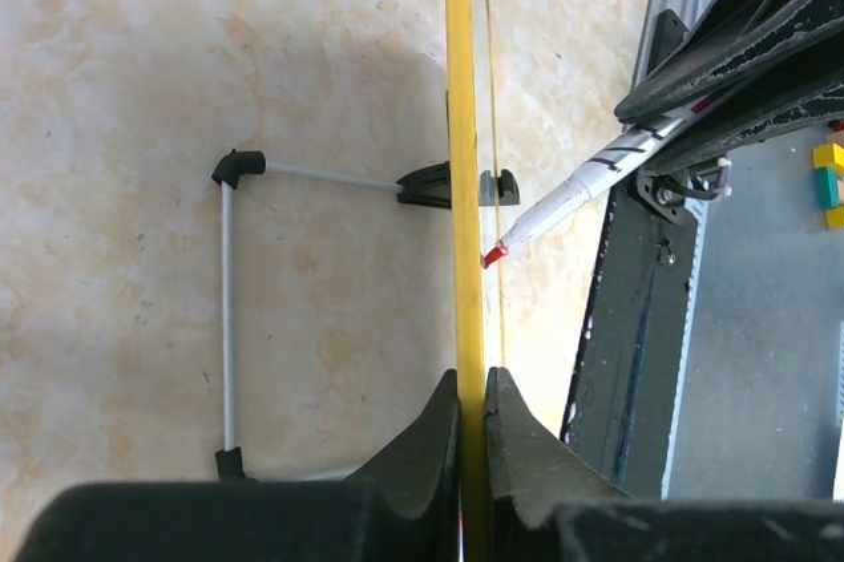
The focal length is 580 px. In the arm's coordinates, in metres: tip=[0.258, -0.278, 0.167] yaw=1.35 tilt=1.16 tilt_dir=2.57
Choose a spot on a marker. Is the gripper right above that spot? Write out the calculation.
Marker: pixel (645, 138)
Spot straight below the gripper: (276, 392)
Error right in the image ≈ 0.036 m
Error up in the image ≈ 0.067 m
Image right, in the arm's axes = (cos(yaw), sin(yaw)) = (cos(1.35), sin(1.35)) = (0.219, 0.976)
Image up, in the arm's axes = (-sin(yaw), cos(yaw)) = (-0.976, 0.219)
Move = error right * image right + error up * image up = 0.036 * (0.219, 0.976) + 0.067 * (-0.976, 0.219) = (-0.058, 0.050) m
Target = tip + move = (0.258, -0.278) + (-0.058, 0.050) = (0.200, -0.228) m
Distance to move = sqrt((-0.058)^2 + 0.050^2) = 0.077 m
Lined up (within 0.02 m)? 0.077 >= 0.02, so no
